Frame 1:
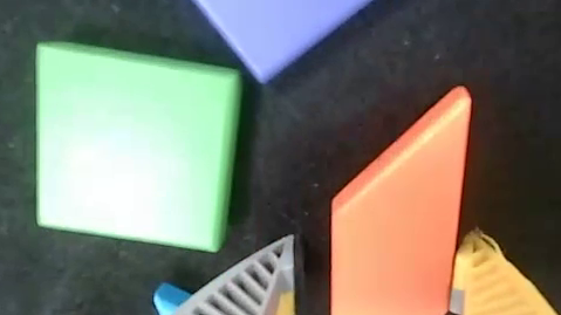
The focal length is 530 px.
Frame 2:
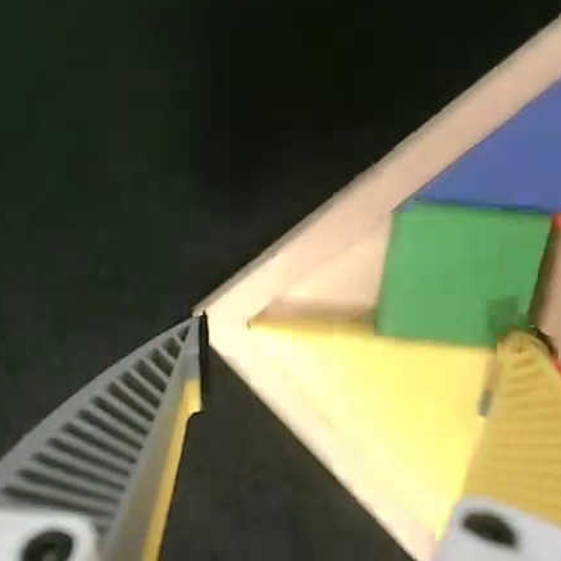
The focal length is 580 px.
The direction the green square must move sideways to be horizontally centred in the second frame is left.
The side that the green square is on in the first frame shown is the left.
